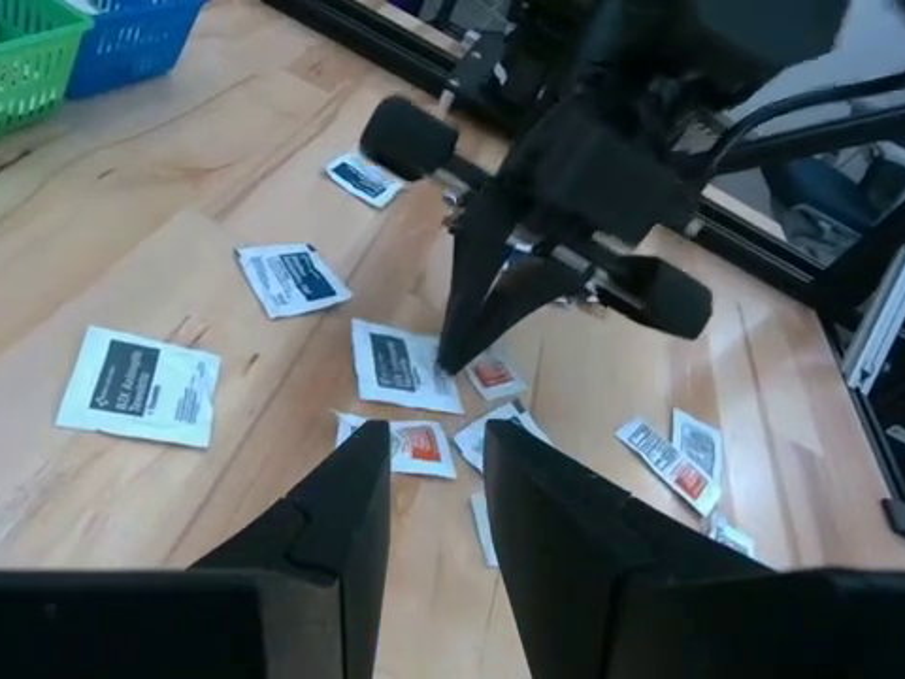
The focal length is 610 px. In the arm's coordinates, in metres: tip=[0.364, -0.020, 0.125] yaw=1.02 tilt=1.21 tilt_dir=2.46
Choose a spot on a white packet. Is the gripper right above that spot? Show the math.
White packet: pixel (144, 380)
Spot straight below the gripper: below the image
Error right in the image: about -0.073 m
Error up in the image: about 0.110 m
Image right, in the arm's axes = (cos(yaw), sin(yaw)) = (cos(1.02), sin(1.02)) = (0.523, 0.852)
Image up, in the arm's axes = (-sin(yaw), cos(yaw)) = (-0.852, 0.523)
Move = error right * image right + error up * image up = -0.073 * (0.523, 0.852) + 0.110 * (-0.852, 0.523) = (-0.132, -0.005) m
Target = tip + move = (0.364, -0.020) + (-0.132, -0.005) = (0.232, -0.025) m
Length of the move = sqrt((-0.132)^2 + (-0.005)^2) = 0.132 m
Lined up (within 0.02 m)? 0.132 >= 0.02, so no
